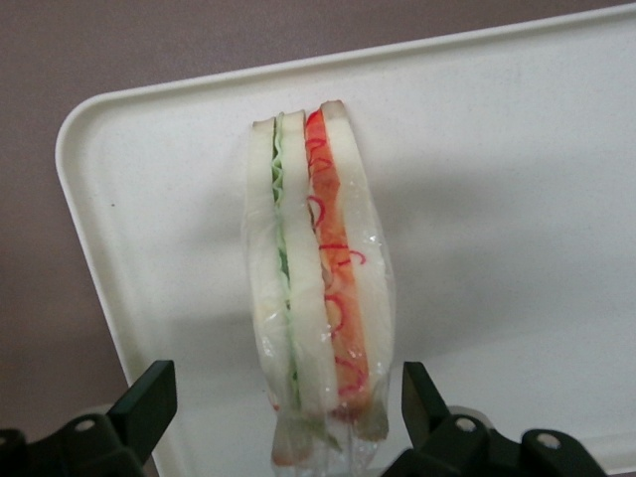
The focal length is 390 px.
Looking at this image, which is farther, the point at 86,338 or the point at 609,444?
the point at 609,444

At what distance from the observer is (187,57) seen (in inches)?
7.38

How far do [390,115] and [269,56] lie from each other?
0.217 feet

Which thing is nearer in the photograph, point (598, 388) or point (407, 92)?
point (407, 92)

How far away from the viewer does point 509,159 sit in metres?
0.202

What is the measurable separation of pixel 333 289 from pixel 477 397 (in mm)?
162

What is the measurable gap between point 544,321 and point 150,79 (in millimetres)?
254

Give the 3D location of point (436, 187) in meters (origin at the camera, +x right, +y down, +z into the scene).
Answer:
(0.062, -0.030, 0.205)

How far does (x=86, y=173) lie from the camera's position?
19.6cm

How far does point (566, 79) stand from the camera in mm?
192

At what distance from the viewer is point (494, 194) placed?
20.6 centimetres

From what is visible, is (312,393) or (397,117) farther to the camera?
(397,117)

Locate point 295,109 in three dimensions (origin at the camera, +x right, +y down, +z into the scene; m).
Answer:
(-0.013, -0.067, 0.193)

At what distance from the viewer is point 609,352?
0.765ft

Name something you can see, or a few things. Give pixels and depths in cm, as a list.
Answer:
- tray (496, 198): 20.7 cm
- sandwich (319, 277): 13.5 cm

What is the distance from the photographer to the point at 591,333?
0.753ft

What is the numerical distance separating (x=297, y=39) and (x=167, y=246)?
0.126 m

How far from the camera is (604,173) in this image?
0.671ft
